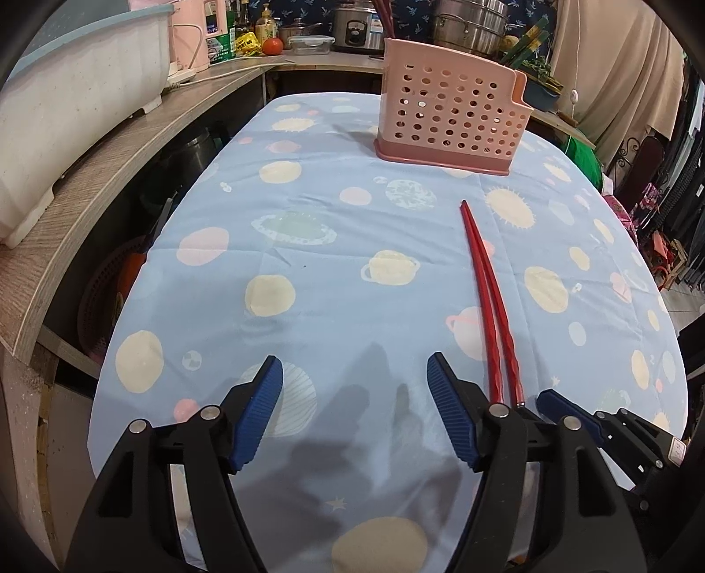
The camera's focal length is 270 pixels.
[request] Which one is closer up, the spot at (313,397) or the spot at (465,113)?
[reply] The spot at (313,397) is nearer the lens.
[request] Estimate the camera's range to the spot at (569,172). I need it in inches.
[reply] Approximately 14.8 in.
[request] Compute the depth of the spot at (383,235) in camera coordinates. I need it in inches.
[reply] I'd estimate 8.6 in.
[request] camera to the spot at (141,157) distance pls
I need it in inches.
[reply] Depth: 7.4 in.
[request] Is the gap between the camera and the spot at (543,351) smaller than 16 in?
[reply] Yes.
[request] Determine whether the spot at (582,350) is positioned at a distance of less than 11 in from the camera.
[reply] Yes.
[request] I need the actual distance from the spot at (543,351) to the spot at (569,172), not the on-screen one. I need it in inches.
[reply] The distance is about 17.8 in.
